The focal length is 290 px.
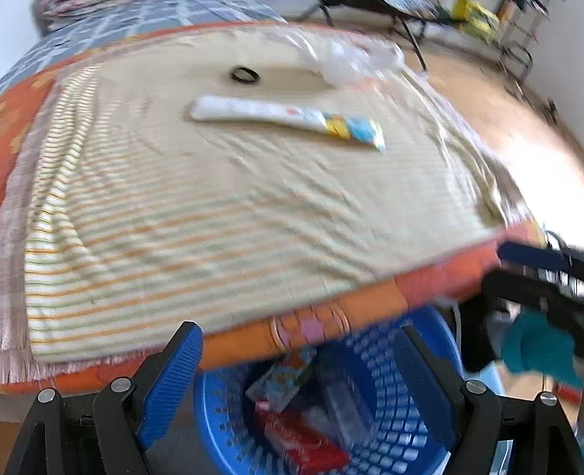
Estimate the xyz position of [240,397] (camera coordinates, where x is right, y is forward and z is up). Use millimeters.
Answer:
(-75, 359, -228)

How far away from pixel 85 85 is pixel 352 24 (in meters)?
1.854

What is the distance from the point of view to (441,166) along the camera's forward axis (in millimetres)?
293

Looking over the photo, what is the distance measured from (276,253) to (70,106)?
34.3 centimetres

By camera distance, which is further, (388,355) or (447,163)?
(388,355)

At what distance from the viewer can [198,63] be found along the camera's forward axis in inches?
13.10

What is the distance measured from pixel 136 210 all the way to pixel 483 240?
0.332 m

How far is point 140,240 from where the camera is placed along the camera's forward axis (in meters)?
0.193

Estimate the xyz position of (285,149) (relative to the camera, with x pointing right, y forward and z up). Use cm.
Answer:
(-0.6, 25.7, 8.2)

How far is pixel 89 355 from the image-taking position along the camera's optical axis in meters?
0.146

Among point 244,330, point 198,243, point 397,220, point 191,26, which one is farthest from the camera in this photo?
point 191,26

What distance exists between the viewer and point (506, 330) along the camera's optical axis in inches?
13.92

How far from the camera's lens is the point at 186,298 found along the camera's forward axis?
17.9 cm

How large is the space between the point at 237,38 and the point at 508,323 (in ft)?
2.194

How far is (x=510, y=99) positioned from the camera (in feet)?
4.635

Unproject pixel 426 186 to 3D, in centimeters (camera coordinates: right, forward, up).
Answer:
(13.9, 27.0, 5.4)

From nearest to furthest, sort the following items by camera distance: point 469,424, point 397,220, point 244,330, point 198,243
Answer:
point 469,424 → point 244,330 → point 198,243 → point 397,220

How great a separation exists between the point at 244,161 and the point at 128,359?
0.603 ft

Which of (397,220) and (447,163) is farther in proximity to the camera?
(447,163)

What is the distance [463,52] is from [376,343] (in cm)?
261.4

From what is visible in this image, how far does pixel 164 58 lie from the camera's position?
0.338 m

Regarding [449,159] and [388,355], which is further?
[388,355]

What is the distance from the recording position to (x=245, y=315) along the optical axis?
0.593 ft
